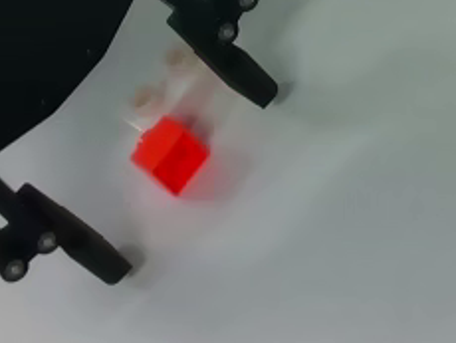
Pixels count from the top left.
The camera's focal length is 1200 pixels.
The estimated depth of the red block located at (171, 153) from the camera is 321 millimeters.
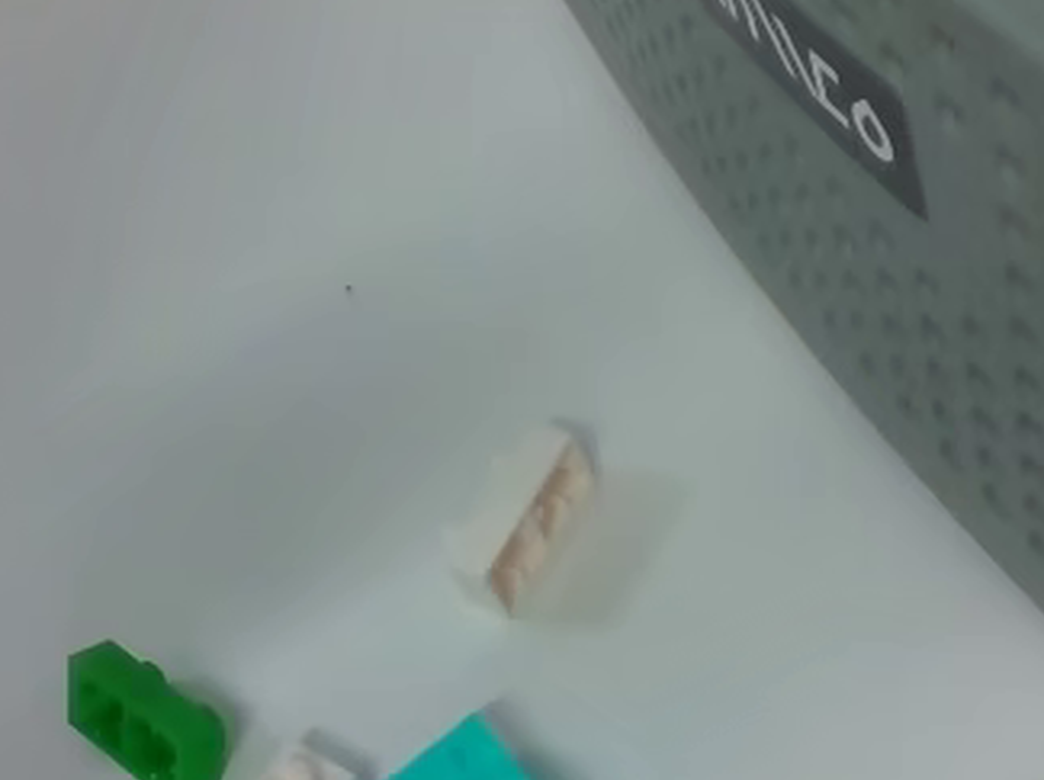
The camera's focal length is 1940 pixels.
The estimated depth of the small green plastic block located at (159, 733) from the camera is 343 millimeters.
